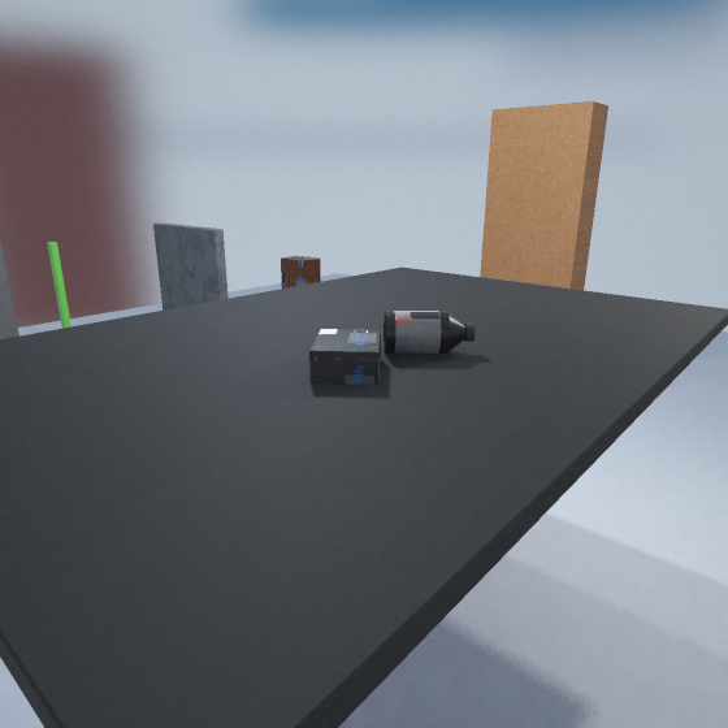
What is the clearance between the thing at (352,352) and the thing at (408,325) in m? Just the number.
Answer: 0.008
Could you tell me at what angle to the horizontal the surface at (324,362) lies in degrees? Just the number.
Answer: 90
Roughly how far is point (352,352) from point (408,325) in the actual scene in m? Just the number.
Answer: 0.147
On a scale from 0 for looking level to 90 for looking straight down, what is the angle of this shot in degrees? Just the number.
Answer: 19
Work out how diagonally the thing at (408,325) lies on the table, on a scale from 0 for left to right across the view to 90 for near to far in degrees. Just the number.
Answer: 1
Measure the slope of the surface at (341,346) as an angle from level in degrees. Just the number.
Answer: 2
